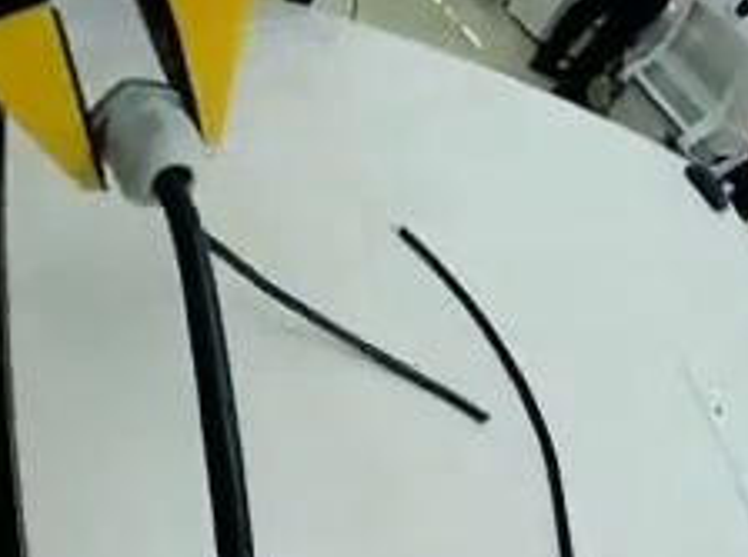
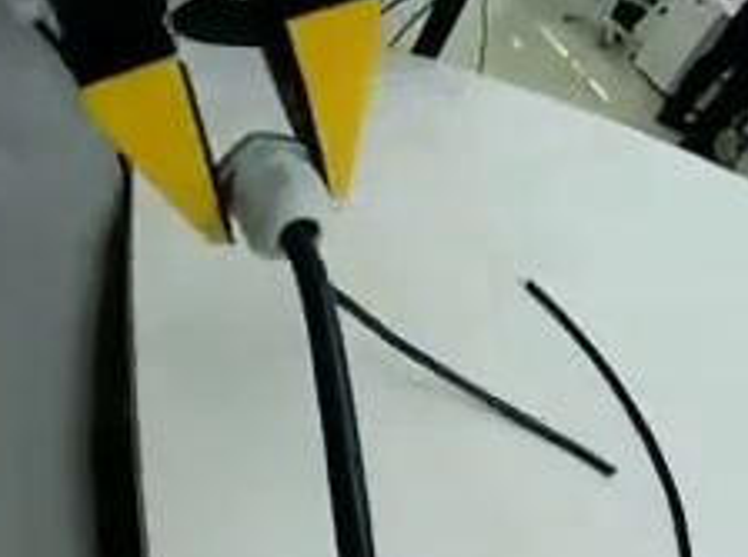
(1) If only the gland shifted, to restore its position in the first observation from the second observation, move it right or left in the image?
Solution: left
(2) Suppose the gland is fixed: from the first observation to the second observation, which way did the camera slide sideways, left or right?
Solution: left
